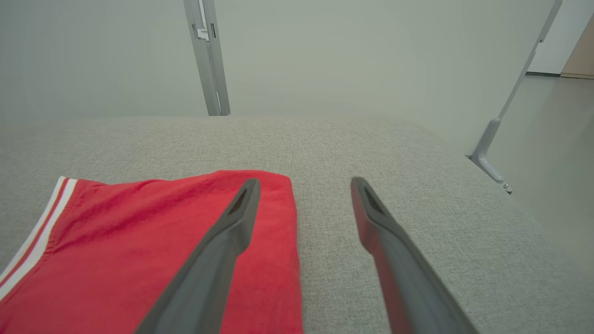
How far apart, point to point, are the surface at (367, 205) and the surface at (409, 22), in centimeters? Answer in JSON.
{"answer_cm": 71.6}

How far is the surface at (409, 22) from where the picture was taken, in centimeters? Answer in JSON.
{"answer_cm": 60.7}

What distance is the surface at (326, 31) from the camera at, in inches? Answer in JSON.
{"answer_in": 23.8}

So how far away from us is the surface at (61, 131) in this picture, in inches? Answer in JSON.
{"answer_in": 14.7}

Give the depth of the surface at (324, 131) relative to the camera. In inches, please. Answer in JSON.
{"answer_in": 15.2}

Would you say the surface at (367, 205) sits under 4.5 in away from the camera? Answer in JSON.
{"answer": true}

